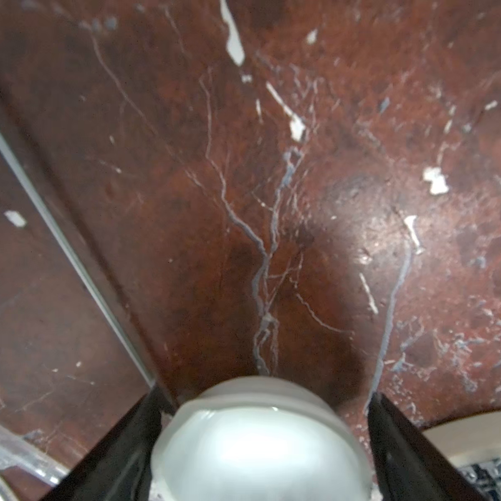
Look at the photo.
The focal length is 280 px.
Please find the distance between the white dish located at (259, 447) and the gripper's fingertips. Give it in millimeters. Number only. 15
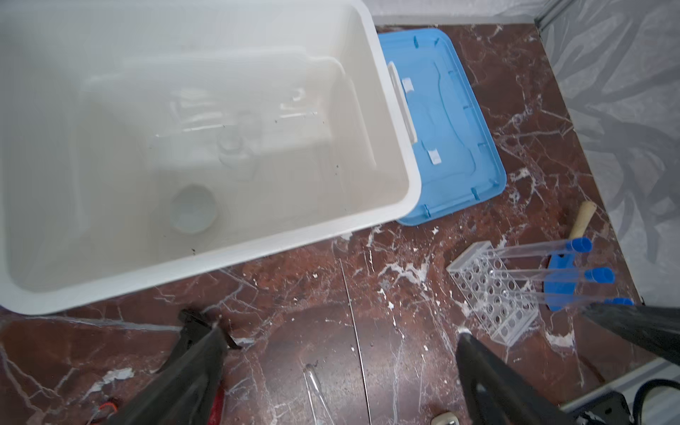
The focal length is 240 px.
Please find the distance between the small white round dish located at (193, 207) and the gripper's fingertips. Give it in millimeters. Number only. 307
